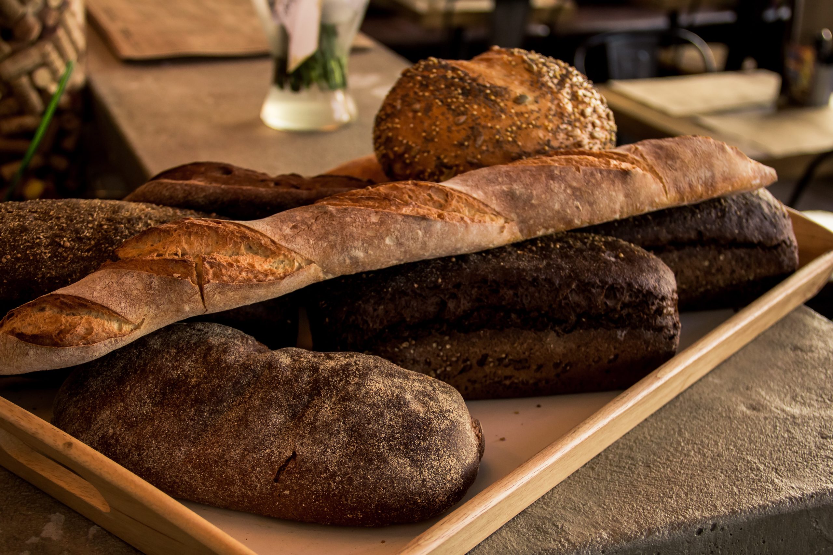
Judging by eye, the flour-dusted loaf located at column 276, row 426 is 653 mm from the camera.
In this image, the depth of the spot at pixel column 47, row 269 is roughly 702 mm.
From where the picture was taken, the spot at pixel column 163, row 346 is about 684 mm away.
